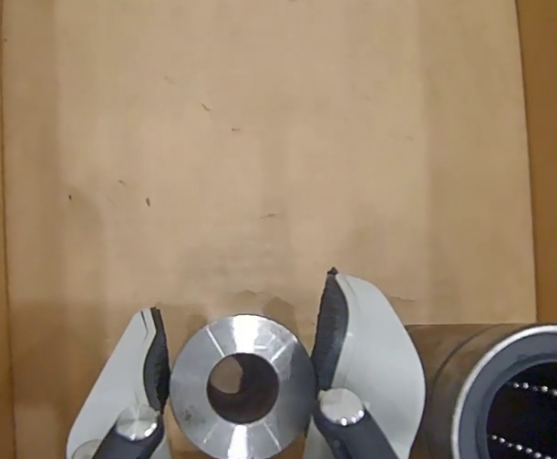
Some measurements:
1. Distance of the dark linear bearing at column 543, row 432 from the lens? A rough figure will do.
11 centimetres
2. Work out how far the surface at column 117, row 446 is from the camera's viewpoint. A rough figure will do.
8 centimetres
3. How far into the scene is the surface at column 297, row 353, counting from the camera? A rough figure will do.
11 centimetres
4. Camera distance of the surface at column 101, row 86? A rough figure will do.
16 centimetres
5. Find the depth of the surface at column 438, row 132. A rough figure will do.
18 centimetres
